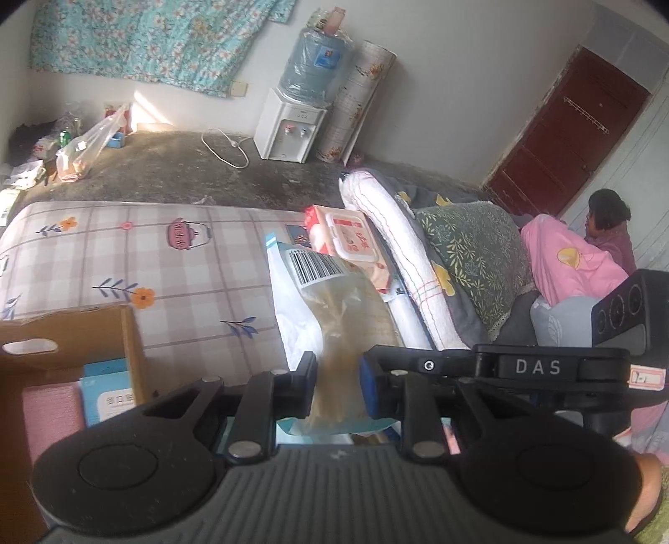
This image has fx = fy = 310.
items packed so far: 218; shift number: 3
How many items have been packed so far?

218 items

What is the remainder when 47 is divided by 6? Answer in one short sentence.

The remainder is 5.

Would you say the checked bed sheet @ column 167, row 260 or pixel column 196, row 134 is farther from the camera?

pixel column 196, row 134

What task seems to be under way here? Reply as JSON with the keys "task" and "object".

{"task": "picking up or moving a package with a gripper", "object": "clear and white plastic package with a barcode"}

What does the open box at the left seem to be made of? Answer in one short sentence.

It seems to be made of brown cardboard.

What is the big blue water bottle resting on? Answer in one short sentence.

It is resting on top of a white water dispenser.

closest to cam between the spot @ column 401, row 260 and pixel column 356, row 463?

pixel column 356, row 463

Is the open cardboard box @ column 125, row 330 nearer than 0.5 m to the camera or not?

yes

